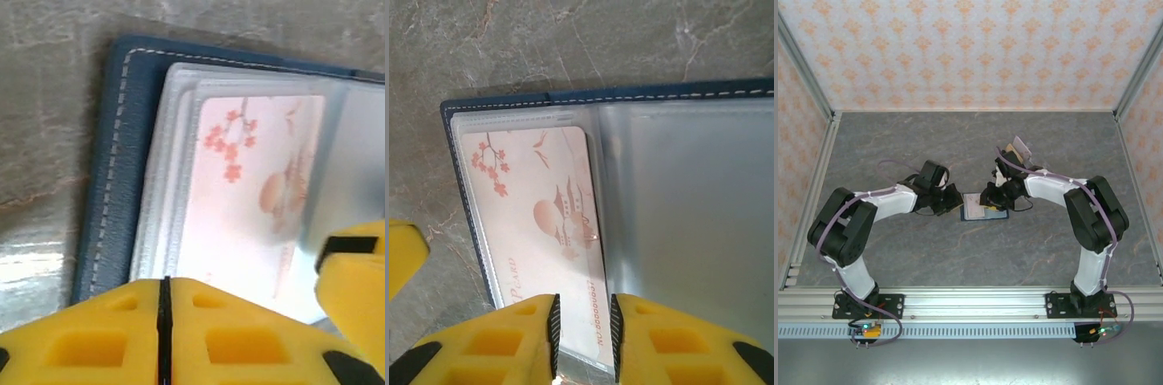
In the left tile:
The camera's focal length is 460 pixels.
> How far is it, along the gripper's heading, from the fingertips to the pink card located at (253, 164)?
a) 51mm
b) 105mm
a
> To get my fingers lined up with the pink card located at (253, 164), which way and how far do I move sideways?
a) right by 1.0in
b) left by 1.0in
a
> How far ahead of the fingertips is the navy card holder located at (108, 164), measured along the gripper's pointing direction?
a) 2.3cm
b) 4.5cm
a
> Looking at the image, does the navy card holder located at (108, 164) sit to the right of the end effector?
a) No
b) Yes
a
